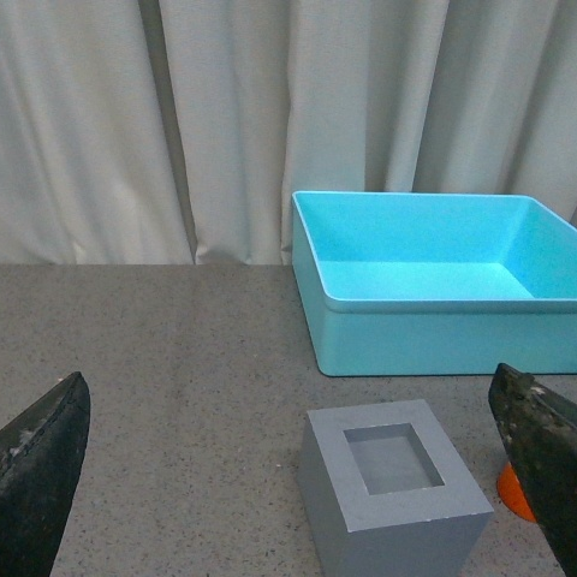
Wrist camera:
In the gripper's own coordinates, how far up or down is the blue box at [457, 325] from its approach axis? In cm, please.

down 17.6

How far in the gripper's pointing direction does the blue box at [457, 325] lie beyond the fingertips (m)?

0.288

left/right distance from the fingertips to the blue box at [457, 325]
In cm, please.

right 19.1

